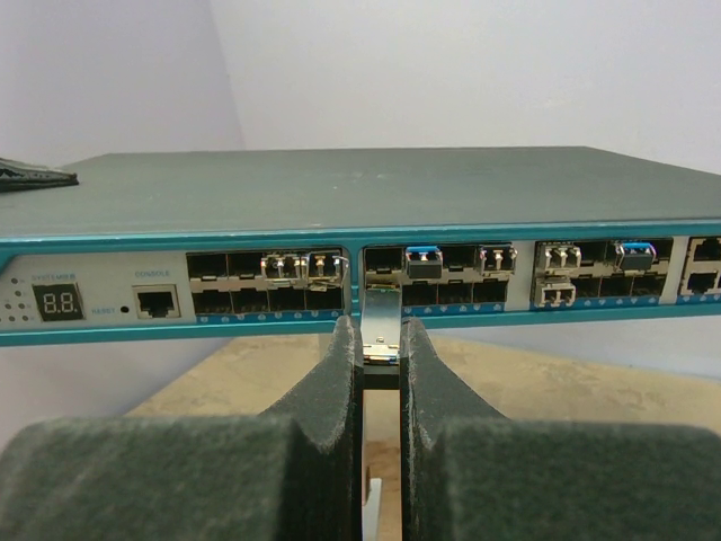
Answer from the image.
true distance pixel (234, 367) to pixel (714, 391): 60 cm
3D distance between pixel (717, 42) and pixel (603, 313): 41 cm
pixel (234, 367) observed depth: 72 cm
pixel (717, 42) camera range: 44 cm
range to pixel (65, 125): 59 cm
